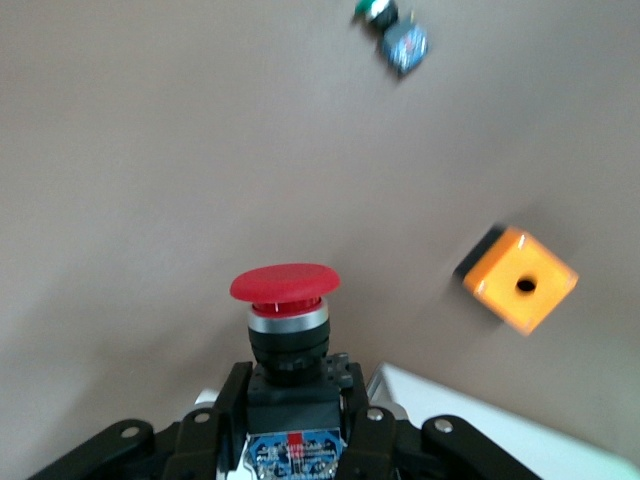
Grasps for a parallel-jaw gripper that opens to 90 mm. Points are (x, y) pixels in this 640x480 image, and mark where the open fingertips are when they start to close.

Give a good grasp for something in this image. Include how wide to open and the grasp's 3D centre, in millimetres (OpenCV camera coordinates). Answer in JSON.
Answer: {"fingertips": [[487, 309], [536, 240]], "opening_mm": 88, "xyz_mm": [203, 37, 412]}

